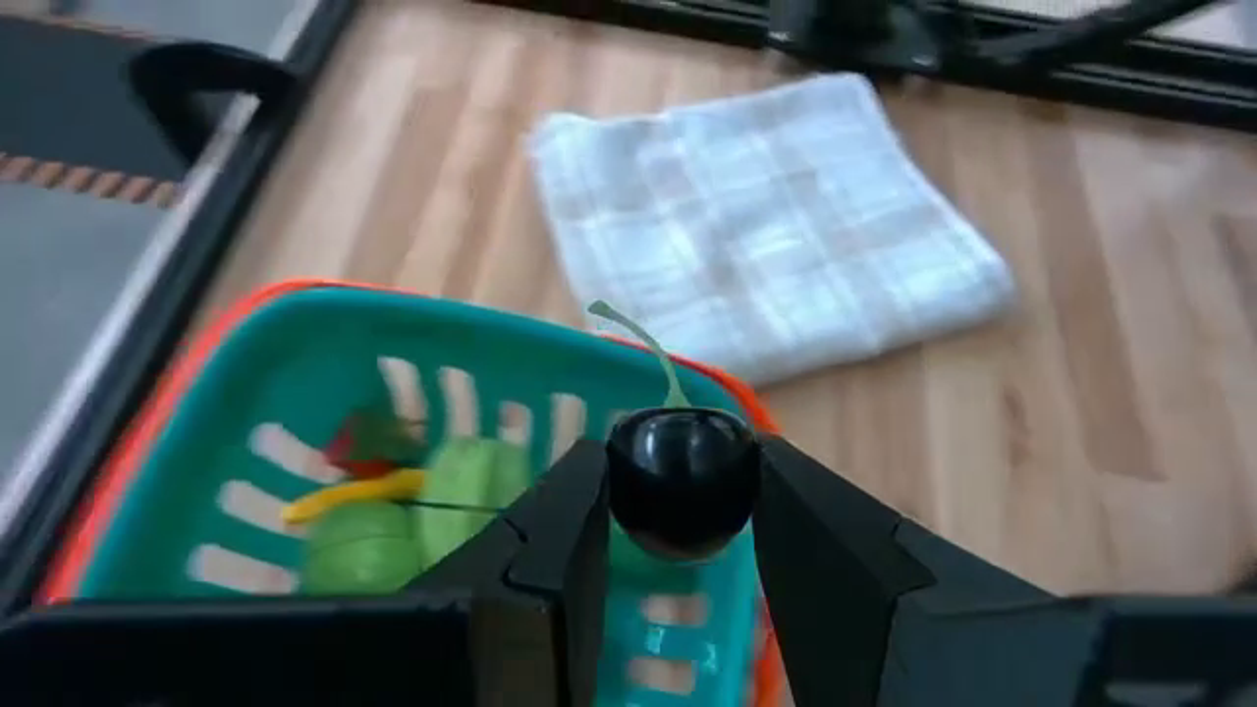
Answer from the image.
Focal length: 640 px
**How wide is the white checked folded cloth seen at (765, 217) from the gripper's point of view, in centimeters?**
Maybe 25cm.

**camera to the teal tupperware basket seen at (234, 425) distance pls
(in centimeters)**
It's about 26cm away.

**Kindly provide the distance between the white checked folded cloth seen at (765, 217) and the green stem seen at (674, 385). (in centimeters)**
Approximately 18cm.

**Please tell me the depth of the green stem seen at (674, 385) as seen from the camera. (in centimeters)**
Around 25cm.

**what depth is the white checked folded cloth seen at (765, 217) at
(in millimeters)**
I'd estimate 385mm.

